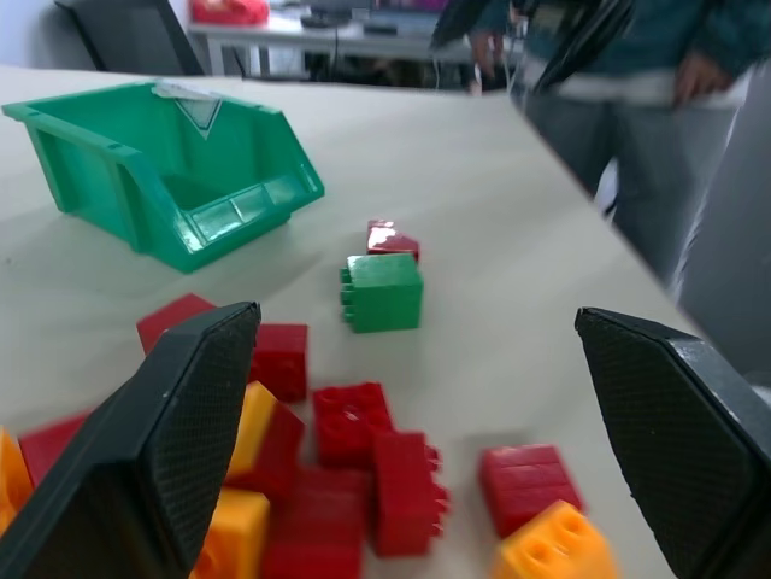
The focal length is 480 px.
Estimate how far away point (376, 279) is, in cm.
26.4
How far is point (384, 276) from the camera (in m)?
0.266
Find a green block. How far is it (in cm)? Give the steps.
Position in the image: (381, 294)
Opposite edges: (341, 293), (422, 293)
Apparent size = 422 − 341 = 81 px
True size ≈ 4.5 cm
Depth = focal length × true size / apparent size = 480 × 4.5 / 81 = 26.7 cm
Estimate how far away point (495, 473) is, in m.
0.182
